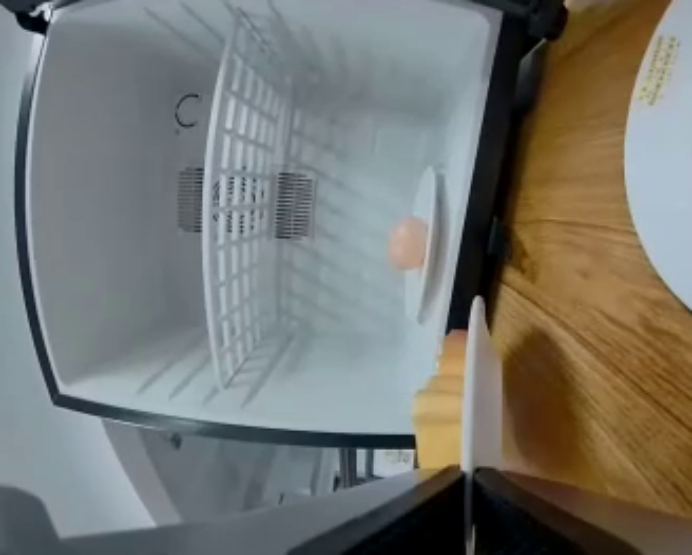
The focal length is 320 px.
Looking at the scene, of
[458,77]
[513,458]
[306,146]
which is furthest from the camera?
[306,146]

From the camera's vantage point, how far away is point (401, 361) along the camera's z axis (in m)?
0.409

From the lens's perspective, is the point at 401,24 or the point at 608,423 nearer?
the point at 608,423

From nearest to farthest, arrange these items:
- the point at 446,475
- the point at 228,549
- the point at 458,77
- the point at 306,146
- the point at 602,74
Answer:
the point at 228,549
the point at 446,475
the point at 602,74
the point at 458,77
the point at 306,146

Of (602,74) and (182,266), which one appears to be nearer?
(602,74)

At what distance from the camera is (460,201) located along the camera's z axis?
0.239 meters

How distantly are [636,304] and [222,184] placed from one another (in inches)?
13.49

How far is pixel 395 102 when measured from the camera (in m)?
0.411

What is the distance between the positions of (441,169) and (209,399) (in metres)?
0.324

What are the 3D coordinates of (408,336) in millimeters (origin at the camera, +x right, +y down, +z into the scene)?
(81, 79, 421)

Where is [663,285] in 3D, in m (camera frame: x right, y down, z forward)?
(0.118, 0.000, 0.081)

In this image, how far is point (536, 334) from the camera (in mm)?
184

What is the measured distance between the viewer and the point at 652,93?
0.272 feet

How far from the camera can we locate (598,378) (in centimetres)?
11.3

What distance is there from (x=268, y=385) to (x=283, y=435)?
0.071 metres

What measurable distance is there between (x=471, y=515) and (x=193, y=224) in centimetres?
50.5

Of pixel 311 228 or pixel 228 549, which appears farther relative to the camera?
pixel 311 228

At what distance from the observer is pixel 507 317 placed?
239 millimetres

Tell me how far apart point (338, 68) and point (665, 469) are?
0.456m

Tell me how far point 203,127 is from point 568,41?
1.486 feet

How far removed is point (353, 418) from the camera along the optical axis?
12.08 inches

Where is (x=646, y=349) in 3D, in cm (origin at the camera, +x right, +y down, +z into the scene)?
(11.6, 2.7, 8.5)

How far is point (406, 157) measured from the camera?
17.00 inches
